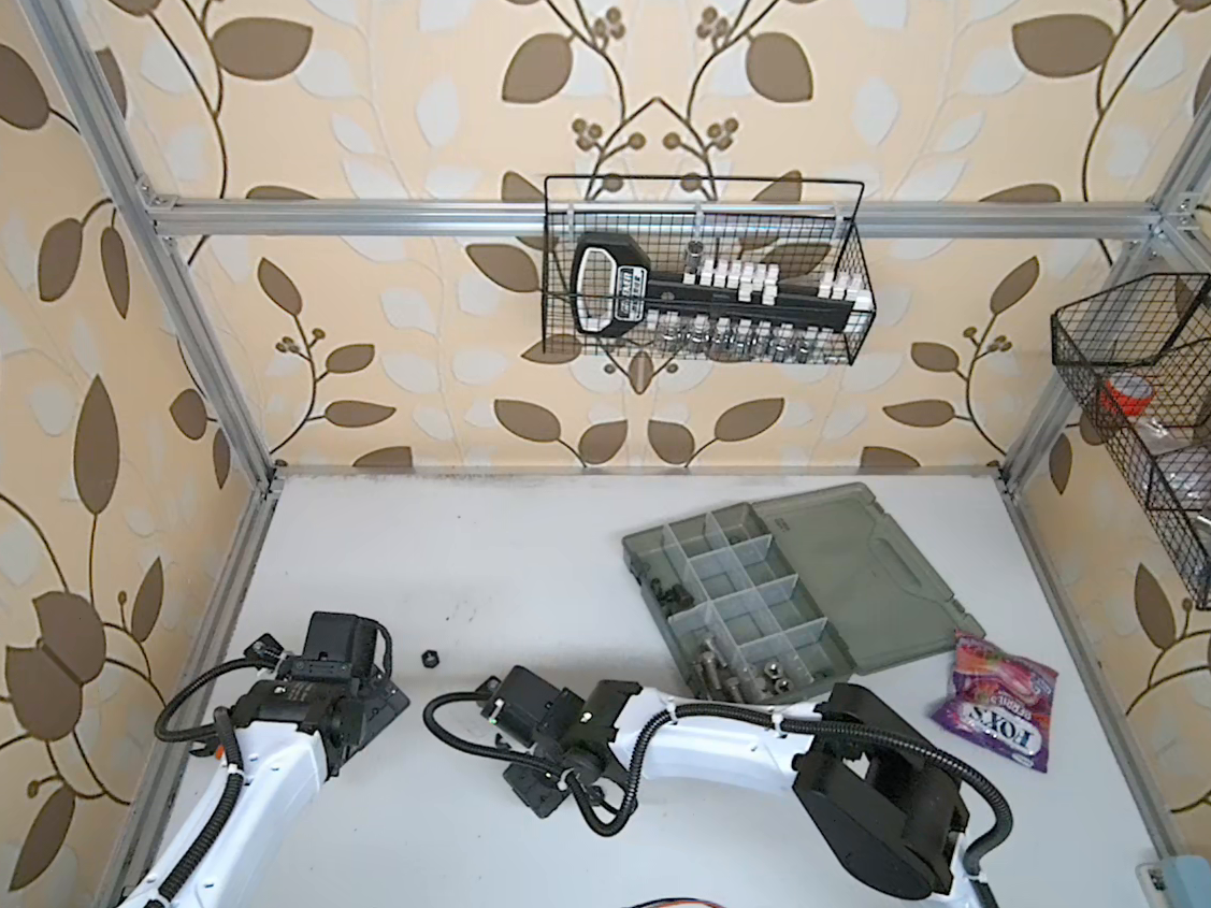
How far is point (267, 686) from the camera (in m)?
0.61
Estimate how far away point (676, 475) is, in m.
1.25
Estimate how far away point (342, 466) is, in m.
1.27
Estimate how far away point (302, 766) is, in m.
0.55
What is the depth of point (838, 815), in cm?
50.2
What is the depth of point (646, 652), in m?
1.02
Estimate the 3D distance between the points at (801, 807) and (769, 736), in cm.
5.5
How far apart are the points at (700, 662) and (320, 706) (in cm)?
52.3
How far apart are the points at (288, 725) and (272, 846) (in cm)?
8.8
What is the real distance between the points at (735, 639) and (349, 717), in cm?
50.9
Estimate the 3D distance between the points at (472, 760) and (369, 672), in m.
0.12
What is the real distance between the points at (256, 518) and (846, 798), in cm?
103.1
